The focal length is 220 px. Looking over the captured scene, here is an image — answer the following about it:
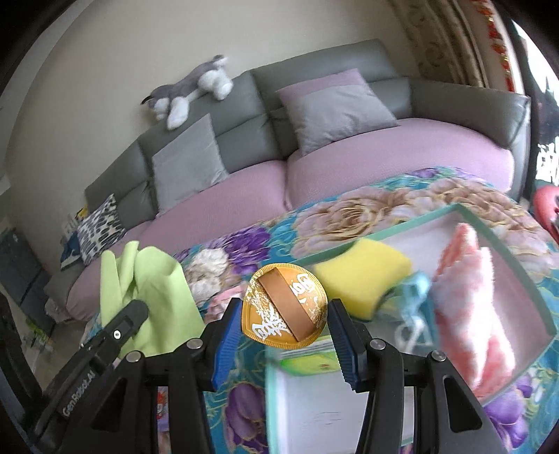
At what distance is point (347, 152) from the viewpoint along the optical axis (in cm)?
59.5

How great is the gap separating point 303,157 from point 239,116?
0.475 metres

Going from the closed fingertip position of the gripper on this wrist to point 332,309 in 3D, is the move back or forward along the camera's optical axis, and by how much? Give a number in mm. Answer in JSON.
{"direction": "back", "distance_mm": 25}

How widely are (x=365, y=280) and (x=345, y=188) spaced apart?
31.6 centimetres

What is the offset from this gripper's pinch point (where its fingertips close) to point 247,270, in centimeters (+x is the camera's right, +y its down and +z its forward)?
(-6.1, 0.3, 22.4)

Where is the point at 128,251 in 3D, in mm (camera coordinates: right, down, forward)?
(-129, 4, 146)

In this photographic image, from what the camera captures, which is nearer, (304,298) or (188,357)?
(188,357)

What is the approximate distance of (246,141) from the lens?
915 mm

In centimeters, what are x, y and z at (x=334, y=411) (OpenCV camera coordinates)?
(4.7, 15.1, 15.0)

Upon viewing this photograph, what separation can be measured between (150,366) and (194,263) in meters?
0.304

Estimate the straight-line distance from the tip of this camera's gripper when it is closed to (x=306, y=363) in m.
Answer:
0.072

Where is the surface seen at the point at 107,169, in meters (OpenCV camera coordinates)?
(-1.255, -0.551, 1.080)

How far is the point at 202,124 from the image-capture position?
2.868 ft

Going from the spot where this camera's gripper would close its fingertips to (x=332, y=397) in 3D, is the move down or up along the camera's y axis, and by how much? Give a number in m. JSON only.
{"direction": "down", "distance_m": 0.105}

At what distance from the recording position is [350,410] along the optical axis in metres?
0.145

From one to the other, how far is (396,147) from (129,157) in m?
1.461

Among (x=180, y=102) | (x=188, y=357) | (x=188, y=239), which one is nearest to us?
(x=188, y=357)

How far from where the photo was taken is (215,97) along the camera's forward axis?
0.865 metres

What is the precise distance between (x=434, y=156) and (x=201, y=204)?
752 mm

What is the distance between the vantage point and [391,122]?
63.5 centimetres

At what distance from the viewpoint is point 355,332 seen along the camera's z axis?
82 mm

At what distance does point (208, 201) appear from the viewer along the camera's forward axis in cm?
71.9

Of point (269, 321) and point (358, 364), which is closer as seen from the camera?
point (358, 364)

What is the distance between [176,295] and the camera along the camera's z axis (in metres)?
0.141

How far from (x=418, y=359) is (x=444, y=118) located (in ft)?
3.264

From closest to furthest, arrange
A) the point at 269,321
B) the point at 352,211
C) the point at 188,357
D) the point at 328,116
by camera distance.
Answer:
the point at 188,357
the point at 269,321
the point at 352,211
the point at 328,116
